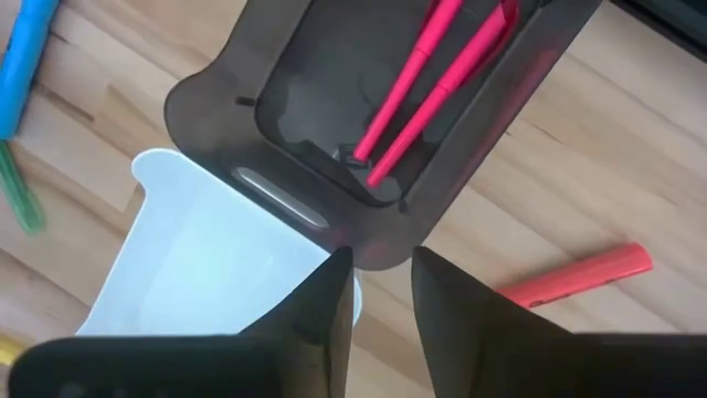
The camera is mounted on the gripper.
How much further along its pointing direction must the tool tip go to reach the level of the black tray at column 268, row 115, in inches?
6.1 in

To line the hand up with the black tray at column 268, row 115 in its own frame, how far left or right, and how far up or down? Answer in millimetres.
Left: 68 mm / up: 25 mm

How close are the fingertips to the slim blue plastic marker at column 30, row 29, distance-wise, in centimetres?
29.9 cm

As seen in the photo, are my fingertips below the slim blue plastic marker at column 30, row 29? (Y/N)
Y

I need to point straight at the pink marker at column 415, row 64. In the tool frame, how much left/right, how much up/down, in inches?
Right: 1.1 in / up: 2.3 in

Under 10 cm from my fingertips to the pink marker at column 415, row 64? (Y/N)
N

